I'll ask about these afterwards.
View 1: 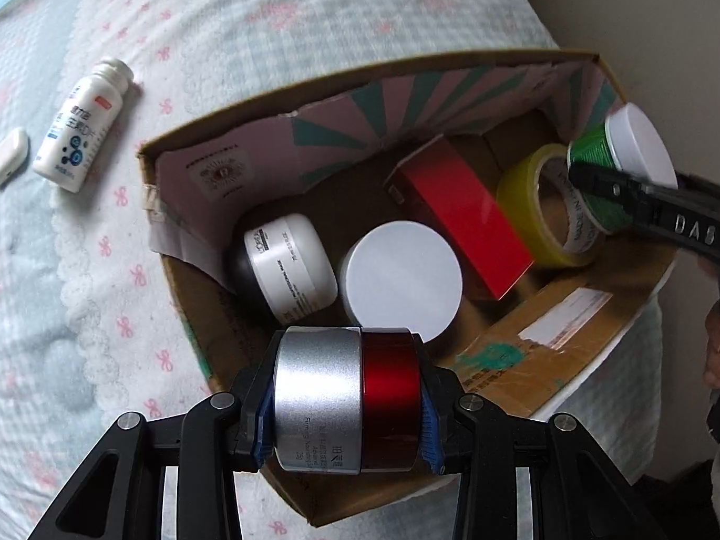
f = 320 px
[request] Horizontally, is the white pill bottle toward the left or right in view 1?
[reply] left
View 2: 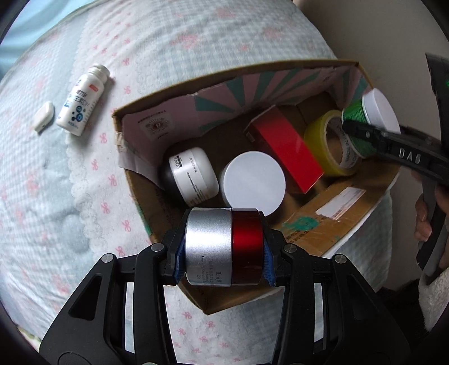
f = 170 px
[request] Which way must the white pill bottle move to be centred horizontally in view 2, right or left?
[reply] right
